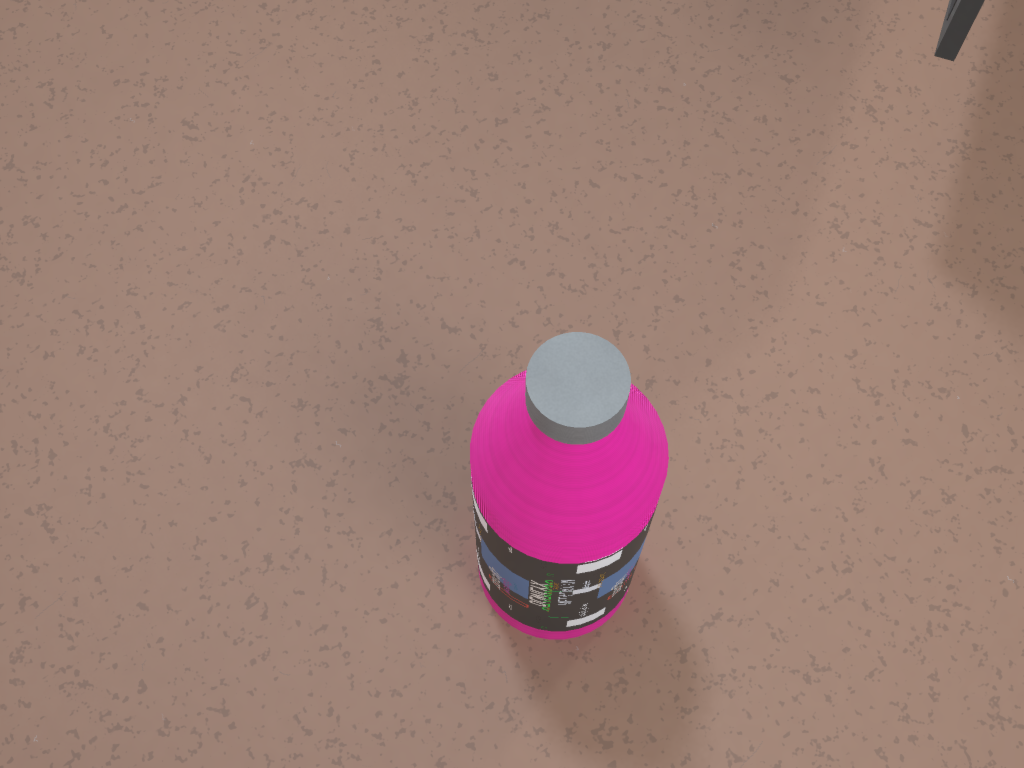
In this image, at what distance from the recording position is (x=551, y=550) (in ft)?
1.291

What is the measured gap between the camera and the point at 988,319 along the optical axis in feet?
1.865

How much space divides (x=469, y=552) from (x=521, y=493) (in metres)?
0.147

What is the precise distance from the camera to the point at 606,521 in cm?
38.4

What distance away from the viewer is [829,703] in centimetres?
49.6

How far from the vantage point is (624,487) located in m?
0.380

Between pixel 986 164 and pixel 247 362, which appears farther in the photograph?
pixel 986 164

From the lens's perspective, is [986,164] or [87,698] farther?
[986,164]

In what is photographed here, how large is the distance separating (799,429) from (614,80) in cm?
20.6

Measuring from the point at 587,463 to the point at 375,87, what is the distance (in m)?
0.322

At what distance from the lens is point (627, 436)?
0.373 meters

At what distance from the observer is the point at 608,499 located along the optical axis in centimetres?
37.9

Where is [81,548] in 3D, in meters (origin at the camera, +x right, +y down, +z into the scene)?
(-0.182, 0.070, 0.521)

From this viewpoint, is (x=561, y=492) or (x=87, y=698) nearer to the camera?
(x=561, y=492)

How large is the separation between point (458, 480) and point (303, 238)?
14.4cm

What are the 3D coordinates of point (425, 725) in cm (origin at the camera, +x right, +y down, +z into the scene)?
(-3.5, 13.6, 49.2)

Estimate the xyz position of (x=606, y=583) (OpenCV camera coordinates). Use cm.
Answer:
(3.4, 7.2, 44.2)

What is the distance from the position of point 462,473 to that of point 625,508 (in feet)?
0.531

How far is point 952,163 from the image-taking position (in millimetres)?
604

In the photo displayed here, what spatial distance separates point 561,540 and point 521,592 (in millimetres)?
72

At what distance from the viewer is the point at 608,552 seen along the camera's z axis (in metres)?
0.403

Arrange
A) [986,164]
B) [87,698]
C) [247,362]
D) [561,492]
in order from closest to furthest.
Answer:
[561,492], [87,698], [247,362], [986,164]

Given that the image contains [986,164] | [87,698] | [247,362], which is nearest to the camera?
[87,698]
